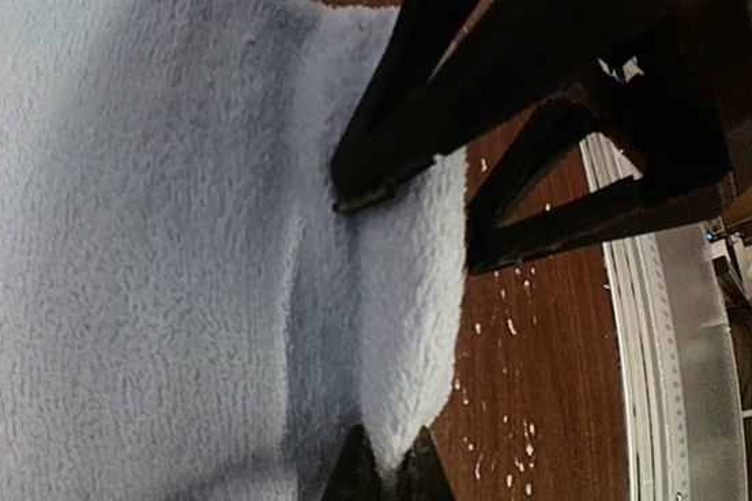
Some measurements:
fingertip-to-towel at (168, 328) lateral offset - Left by 4 cm
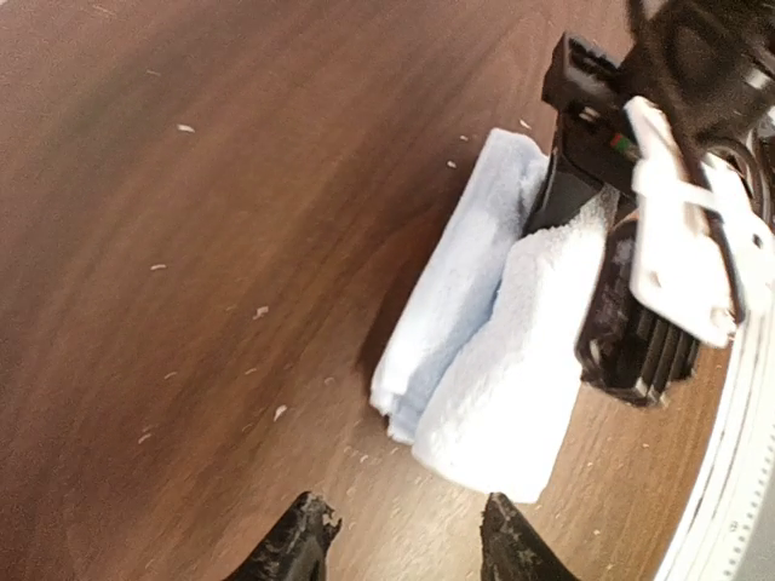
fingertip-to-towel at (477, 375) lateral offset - Right by 3 cm
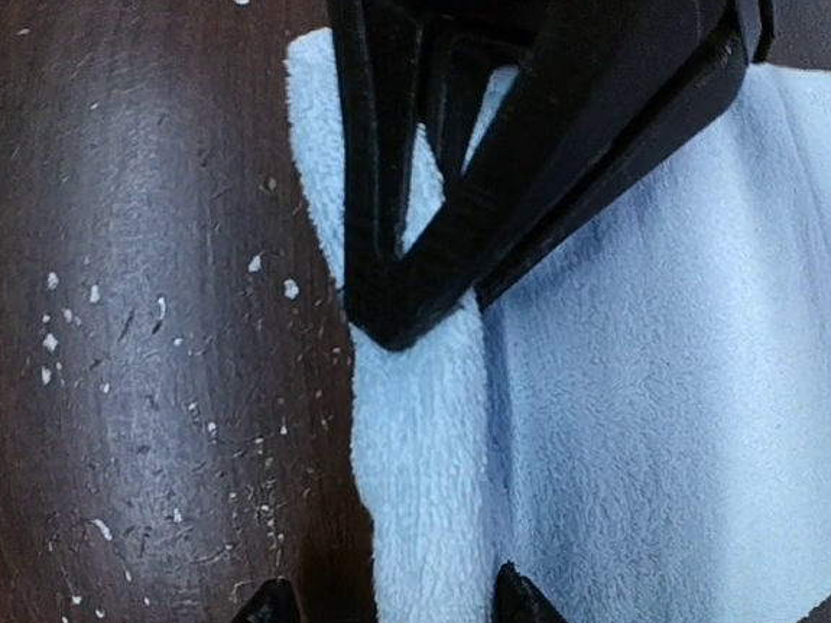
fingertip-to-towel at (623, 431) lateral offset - Right by 5 cm
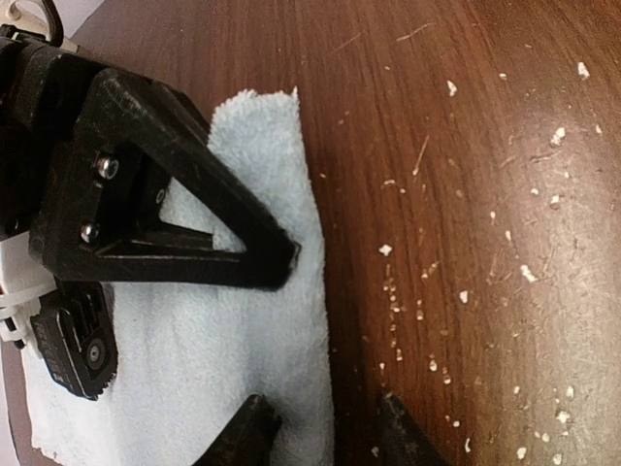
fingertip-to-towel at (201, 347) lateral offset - Left by 4 cm
